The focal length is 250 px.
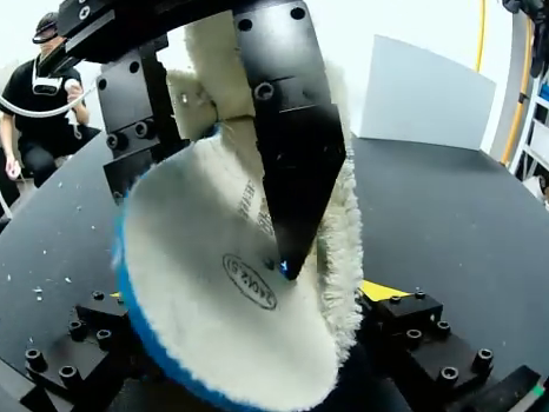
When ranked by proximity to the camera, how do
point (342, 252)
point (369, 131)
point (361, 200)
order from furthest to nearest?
point (369, 131) → point (361, 200) → point (342, 252)

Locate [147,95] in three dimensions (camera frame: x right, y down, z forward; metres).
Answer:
(-0.042, -0.037, 0.070)

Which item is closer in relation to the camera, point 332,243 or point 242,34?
point 242,34

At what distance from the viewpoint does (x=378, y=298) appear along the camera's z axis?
78 millimetres

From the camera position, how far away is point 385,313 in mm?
68

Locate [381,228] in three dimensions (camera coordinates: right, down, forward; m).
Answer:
(0.076, 0.017, 0.165)

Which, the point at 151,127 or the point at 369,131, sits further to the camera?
the point at 369,131

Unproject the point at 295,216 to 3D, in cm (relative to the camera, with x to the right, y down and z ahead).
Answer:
(0.6, 0.3, 7.3)

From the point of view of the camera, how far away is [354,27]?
26.4 centimetres

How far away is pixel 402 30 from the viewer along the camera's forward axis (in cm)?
97.6

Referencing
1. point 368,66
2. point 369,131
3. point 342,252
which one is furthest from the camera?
point 369,131

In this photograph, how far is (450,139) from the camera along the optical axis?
0.325 metres

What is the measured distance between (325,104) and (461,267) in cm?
15.5

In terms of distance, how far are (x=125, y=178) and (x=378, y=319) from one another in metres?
0.100

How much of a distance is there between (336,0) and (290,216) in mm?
1361

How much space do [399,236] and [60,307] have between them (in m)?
0.220

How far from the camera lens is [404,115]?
0.294 meters

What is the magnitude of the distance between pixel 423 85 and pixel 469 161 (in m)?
0.140

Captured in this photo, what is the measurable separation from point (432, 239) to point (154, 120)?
18.8 centimetres

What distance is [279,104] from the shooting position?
0.064 metres

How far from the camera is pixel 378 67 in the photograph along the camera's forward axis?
0.251 metres

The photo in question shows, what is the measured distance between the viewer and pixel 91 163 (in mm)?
220
